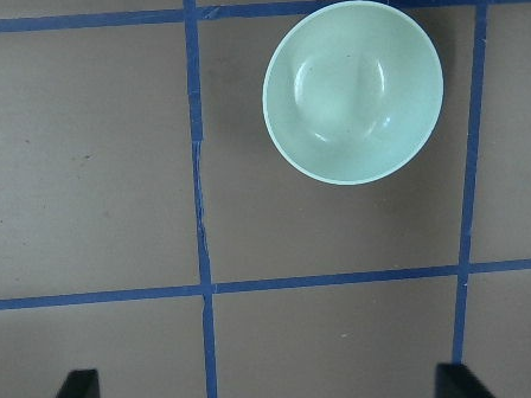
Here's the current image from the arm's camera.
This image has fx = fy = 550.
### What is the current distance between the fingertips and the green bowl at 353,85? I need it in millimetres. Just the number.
338

